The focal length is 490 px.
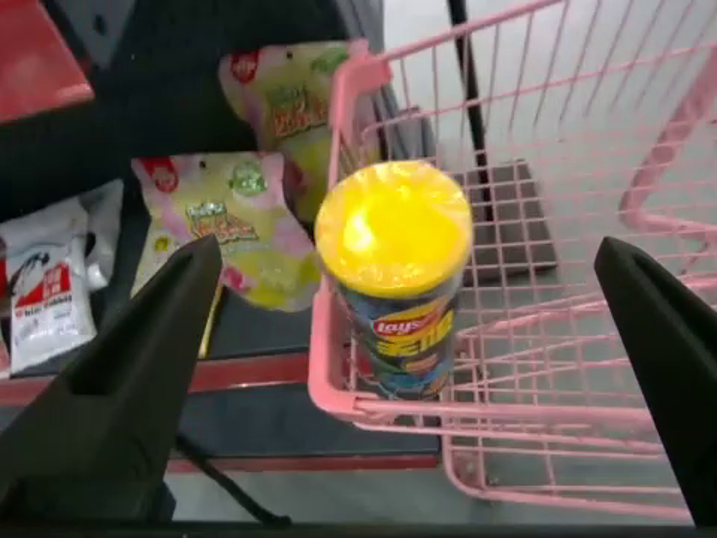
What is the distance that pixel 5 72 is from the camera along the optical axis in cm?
20.6

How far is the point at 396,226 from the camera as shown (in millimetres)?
207

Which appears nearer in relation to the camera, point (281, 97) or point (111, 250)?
point (281, 97)

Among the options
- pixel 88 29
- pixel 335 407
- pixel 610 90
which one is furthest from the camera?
pixel 610 90

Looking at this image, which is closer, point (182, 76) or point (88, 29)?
point (88, 29)

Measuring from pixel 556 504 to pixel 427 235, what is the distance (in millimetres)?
716

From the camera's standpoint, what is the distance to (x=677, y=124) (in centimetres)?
53.9

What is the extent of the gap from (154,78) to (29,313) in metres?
0.358

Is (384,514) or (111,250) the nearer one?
(111,250)

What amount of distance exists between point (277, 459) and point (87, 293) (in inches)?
18.53

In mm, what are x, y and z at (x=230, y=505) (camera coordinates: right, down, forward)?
(-247, 460, 954)

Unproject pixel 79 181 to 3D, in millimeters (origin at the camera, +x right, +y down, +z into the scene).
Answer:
(-421, -132, 749)

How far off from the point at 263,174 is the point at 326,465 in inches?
25.82

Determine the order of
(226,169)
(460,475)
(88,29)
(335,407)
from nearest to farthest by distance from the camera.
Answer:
(88,29), (335,407), (226,169), (460,475)

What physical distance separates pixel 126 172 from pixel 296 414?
1.704ft

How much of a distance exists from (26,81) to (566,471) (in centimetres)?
95.3

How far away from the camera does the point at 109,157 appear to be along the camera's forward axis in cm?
70.0

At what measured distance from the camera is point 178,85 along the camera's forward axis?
58.5cm

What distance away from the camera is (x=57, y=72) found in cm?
20.2

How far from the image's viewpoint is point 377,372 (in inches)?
12.80

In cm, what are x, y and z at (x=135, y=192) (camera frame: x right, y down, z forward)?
(-33.9, -11.7, 75.0)

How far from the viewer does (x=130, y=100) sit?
2.003ft

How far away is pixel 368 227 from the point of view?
8.22 inches
